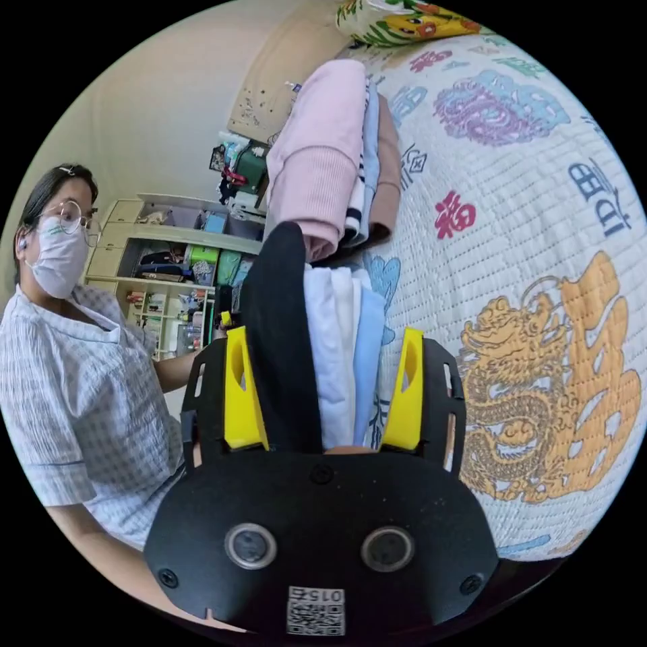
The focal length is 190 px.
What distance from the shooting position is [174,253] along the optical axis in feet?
6.900

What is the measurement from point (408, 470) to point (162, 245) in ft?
11.272

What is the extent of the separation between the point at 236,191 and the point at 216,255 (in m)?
0.967

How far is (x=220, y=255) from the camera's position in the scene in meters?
2.299

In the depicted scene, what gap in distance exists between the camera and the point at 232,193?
1.593 m

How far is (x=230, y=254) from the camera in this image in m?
2.327

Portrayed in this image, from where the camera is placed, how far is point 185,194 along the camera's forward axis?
5.623 feet

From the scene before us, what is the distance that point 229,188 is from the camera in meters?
1.533

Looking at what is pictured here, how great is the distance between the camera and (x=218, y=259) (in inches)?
90.64

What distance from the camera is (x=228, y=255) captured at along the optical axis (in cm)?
232.2

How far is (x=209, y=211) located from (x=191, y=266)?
2.843 feet

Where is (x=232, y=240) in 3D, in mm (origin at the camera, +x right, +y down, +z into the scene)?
(-1266, -1210, 2260)

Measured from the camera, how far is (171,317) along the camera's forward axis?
227.7 centimetres

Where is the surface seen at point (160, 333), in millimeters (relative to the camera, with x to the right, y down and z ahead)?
(-2448, 51, 2202)

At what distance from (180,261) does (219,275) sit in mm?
654

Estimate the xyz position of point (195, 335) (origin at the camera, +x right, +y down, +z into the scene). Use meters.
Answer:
(-1.732, 0.081, 2.199)
